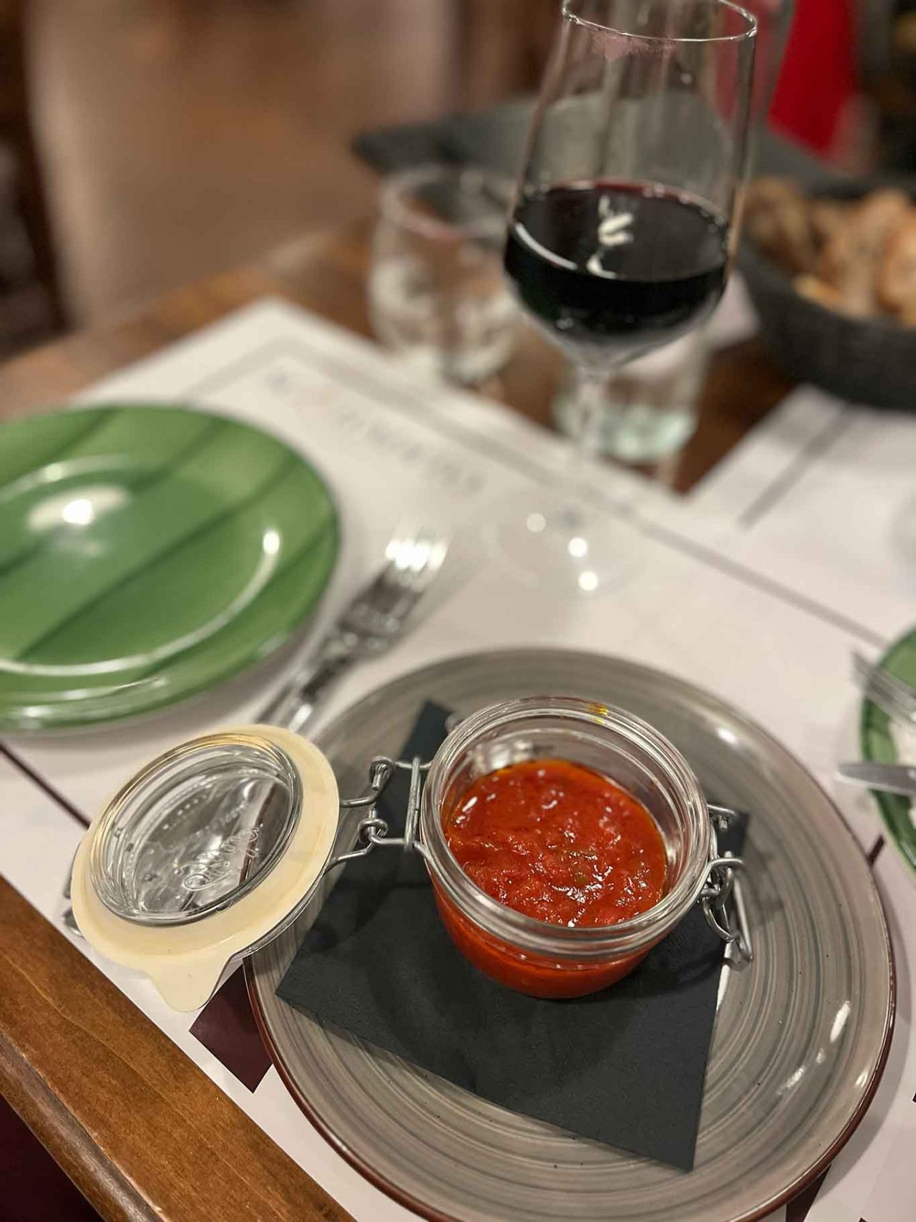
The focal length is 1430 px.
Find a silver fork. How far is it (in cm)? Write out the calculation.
Pixel: (363, 625)
Endpoints: (278, 722), (441, 534)
Span in the image = √((441 − 278)² + (722 − 534)²) = 249 px
Actual span ≈ 9.7 cm
Distance = focal length × actual span / span in the image = 1430 × 9.7 / 249 = 55.7 cm
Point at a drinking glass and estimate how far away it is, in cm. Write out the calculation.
Pixel: (442, 273)
Endpoints: (435, 165), (452, 380)
Span in the image = √((452 − 435)² + (380 − 165)²) = 216 px
Actual span ≈ 11.1 cm
Distance = focal length × actual span / span in the image = 1430 × 11.1 / 216 = 73.5 cm
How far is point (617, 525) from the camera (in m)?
0.634
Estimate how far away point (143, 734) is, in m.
0.519
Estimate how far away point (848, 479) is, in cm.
67.0
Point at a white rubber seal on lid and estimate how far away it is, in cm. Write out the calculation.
Pixel: (235, 924)
Endpoints: (124, 966), (337, 792)
Span in the image = √((337 − 124)² + (966 − 792)²) = 275 px
Actual span ≈ 7.6 cm
Distance = focal length × actual span / span in the image = 1430 × 7.6 / 275 = 39.5 cm
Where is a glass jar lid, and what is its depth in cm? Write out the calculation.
Pixel: (205, 855)
Endpoints: (108, 956), (315, 748)
Span in the image = √((315 − 108)² + (956 − 748)²) = 293 px
Actual span ≈ 8.6 cm
Distance = focal length × actual span / span in the image = 1430 × 8.6 / 293 = 42.0 cm
